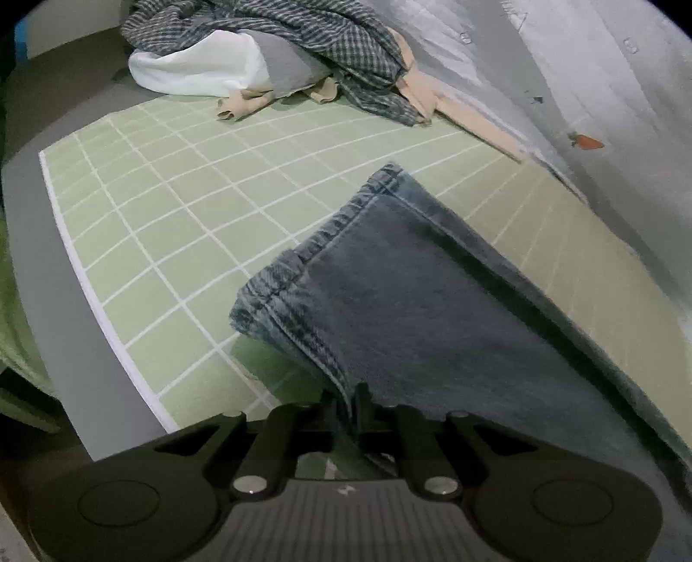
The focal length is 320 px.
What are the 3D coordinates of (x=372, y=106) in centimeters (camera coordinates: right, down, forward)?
(3.6, -29.1, 37.3)

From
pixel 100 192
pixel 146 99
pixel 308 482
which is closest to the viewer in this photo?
pixel 308 482

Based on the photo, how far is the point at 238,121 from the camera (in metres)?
0.293

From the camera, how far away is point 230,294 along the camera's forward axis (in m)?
0.193

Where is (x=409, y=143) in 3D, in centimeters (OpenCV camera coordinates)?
(7.9, -22.0, 35.8)

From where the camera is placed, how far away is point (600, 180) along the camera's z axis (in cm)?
42.4

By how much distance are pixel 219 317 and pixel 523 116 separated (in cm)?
63.2

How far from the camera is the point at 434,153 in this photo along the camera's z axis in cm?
36.4

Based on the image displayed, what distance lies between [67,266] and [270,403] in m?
0.179

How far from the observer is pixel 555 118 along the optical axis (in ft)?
1.350

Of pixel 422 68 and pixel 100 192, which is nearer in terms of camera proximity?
pixel 100 192

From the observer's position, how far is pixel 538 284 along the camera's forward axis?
28.7 centimetres

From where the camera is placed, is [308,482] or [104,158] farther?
[104,158]

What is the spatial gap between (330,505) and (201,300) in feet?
0.534

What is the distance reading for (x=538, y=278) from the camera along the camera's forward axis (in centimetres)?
29.2

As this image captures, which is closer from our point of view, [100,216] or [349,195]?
[100,216]

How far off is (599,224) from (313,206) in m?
0.547

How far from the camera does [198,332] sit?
0.176m

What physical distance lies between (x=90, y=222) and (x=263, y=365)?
0.184m

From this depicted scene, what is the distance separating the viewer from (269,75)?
291mm

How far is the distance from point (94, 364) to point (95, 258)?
0.265 feet

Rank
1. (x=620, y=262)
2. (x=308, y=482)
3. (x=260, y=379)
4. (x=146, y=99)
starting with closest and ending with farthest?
1. (x=308, y=482)
2. (x=260, y=379)
3. (x=146, y=99)
4. (x=620, y=262)

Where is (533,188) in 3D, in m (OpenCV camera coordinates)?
(0.287, -0.203, 0.412)
